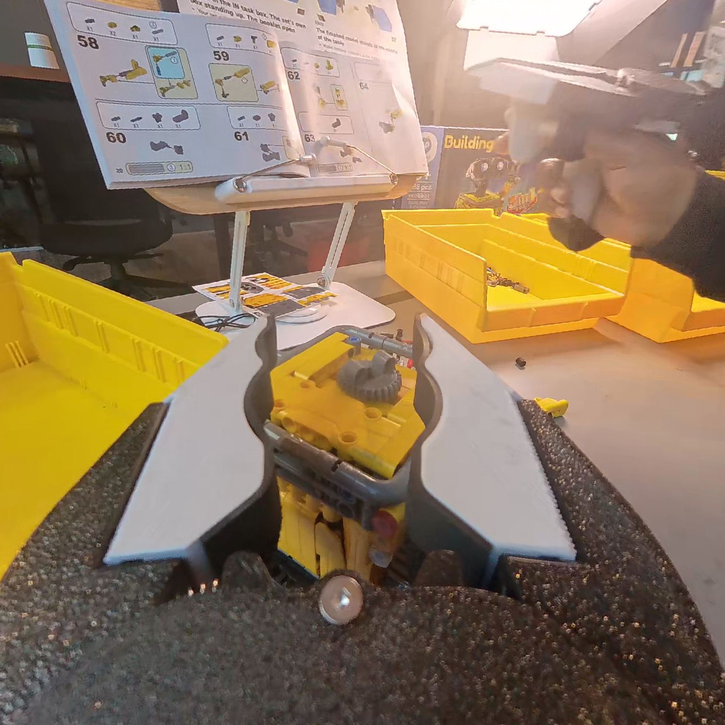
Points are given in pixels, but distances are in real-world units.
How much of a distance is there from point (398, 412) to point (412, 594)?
95 mm

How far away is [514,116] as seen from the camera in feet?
0.958

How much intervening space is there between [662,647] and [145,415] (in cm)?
10.0

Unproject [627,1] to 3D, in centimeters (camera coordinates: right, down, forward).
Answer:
(37.8, -51.7, 55.1)

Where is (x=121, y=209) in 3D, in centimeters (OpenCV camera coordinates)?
(-122.9, -77.9, 190.1)

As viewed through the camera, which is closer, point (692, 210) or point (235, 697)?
point (235, 697)

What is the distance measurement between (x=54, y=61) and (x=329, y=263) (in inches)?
61.41

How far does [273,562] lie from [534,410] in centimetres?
14.0

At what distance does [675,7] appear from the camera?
1.535m

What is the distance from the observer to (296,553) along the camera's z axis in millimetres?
168

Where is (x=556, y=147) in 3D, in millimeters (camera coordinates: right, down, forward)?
(145, -161, 289)

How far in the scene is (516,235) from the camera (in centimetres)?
61.8

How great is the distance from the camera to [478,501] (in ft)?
0.232

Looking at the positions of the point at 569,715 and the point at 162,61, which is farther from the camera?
the point at 162,61

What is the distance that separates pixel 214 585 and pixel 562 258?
597 millimetres

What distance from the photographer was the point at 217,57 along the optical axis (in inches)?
12.31

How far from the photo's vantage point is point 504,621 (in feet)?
0.167

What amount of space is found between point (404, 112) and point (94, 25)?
318 millimetres

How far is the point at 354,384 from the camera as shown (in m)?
0.160

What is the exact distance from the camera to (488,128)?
66.6 cm
